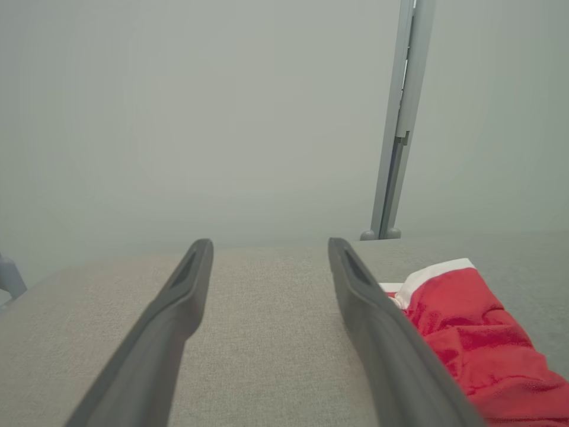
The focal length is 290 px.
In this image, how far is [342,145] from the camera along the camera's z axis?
718 mm

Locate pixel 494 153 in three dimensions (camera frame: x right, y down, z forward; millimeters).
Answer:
(555, -159, 772)

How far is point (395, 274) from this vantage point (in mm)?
400

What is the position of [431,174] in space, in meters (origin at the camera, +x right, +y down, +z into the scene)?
(0.390, -0.105, 0.781)

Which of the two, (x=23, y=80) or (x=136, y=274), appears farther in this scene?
(x=23, y=80)

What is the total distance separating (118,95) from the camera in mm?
595

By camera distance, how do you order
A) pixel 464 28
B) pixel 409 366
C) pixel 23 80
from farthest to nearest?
pixel 464 28
pixel 23 80
pixel 409 366

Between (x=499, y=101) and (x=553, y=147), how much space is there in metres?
0.227

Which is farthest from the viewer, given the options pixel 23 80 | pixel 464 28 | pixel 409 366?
pixel 464 28

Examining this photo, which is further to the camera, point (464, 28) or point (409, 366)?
point (464, 28)

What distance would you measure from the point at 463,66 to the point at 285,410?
2.613 ft

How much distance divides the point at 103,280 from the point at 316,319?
31.0 centimetres

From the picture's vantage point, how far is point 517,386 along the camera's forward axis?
0.692ft

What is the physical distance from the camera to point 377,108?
0.699 m

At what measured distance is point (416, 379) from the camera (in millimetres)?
60

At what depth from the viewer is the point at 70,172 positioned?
63.2 cm

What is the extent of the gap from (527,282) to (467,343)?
226 mm

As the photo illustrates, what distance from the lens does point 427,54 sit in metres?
0.668

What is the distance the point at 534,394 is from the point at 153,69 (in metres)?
0.741

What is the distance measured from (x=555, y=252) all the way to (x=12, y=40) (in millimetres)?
1059

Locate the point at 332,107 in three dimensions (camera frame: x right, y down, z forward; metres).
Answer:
(0.112, -0.244, 0.681)

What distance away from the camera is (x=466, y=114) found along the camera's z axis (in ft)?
2.386
